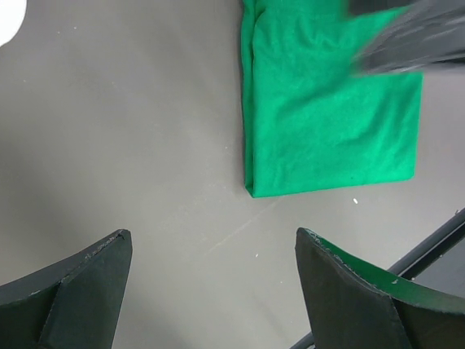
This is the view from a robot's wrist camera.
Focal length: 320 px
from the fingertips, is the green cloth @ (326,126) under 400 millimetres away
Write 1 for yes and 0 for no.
1
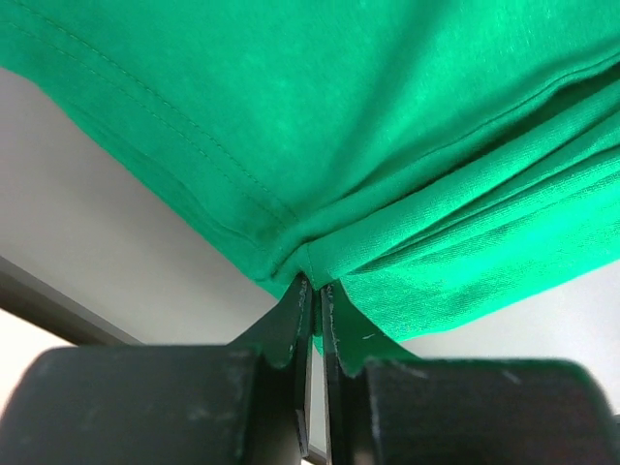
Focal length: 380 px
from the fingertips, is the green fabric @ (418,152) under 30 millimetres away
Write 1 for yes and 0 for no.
0
